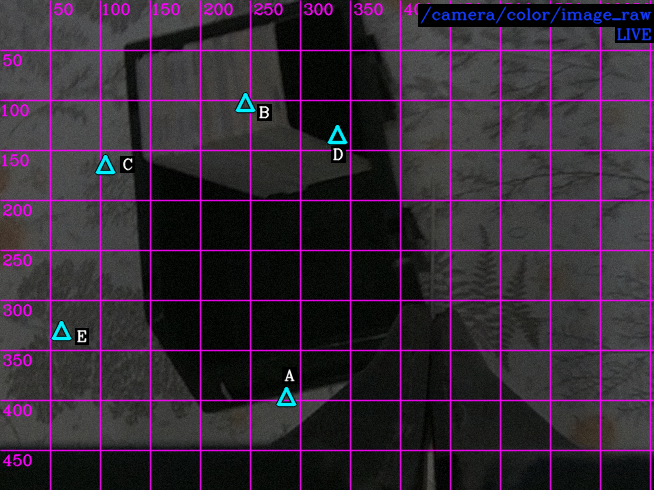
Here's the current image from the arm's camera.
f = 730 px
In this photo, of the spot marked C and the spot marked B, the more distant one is the spot marked C.
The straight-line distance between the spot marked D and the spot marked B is five centimetres.
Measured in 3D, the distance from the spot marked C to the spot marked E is ten centimetres.
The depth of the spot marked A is thirty-nine centimetres.
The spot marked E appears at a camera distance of forty-three centimetres.
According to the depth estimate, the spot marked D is thirty-seven centimetres from the camera.
